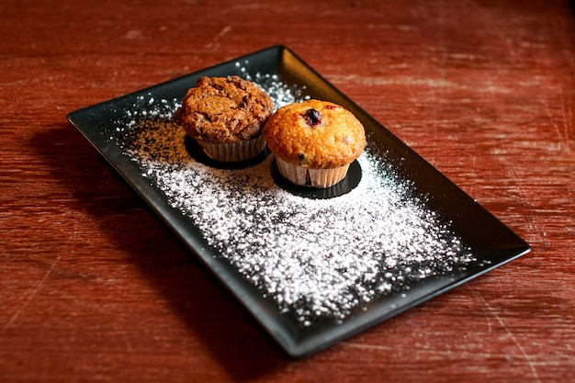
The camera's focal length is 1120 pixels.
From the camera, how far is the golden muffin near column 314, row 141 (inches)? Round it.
Approximately 30 inches.

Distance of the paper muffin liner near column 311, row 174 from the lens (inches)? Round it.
Approximately 30 inches.

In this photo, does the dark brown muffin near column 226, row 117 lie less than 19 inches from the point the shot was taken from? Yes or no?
No.

